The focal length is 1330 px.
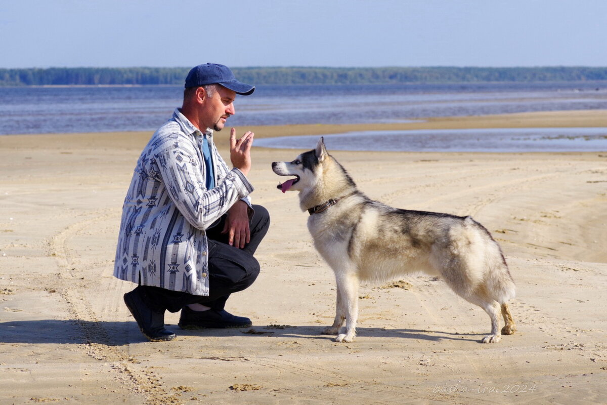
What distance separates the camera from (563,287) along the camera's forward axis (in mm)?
12625

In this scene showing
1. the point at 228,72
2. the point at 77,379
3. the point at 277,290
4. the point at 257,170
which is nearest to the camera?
the point at 77,379

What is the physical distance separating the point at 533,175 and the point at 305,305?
1665cm

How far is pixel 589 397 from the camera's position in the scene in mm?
7578

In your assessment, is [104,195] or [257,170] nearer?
[104,195]

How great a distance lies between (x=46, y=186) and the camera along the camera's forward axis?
2522 centimetres

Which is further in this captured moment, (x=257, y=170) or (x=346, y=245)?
(x=257, y=170)

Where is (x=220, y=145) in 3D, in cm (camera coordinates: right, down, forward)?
(-283, -197, 4550)

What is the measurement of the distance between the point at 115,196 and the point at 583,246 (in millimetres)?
8720

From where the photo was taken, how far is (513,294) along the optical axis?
9820mm

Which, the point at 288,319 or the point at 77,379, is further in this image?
the point at 288,319

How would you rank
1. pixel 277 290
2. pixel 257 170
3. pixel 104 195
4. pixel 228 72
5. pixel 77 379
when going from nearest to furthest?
1. pixel 77 379
2. pixel 228 72
3. pixel 277 290
4. pixel 104 195
5. pixel 257 170

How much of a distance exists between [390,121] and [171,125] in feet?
214

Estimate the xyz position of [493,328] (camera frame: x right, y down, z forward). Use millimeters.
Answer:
(1408, 930, 9820)

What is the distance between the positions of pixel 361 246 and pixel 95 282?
3802 millimetres

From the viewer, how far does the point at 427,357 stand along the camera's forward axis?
912 centimetres

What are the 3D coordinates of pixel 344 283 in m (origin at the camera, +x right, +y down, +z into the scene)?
(0.30, 0.60, 9.91)

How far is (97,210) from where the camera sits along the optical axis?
66.2ft

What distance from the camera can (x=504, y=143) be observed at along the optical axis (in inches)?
1864

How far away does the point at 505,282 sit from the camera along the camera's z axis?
31.9 feet

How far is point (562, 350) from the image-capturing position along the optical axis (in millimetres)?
9242

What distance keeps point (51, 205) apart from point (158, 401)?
45.1ft

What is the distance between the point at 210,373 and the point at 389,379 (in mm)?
1125
